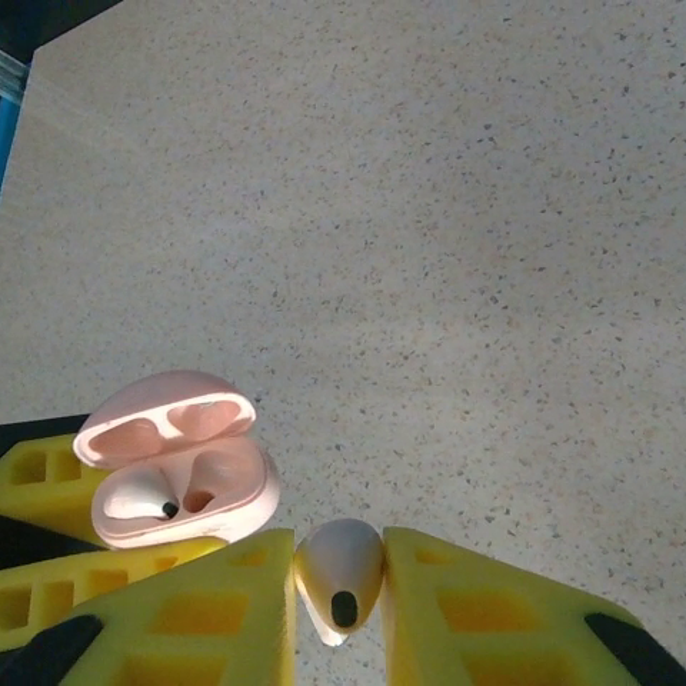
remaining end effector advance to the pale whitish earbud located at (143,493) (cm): 4.2
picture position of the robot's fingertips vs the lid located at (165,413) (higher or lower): lower
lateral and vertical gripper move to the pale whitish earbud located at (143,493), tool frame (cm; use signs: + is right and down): -4.9, 2.3
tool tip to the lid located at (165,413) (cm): 6.9
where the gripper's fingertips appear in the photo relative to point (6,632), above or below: above
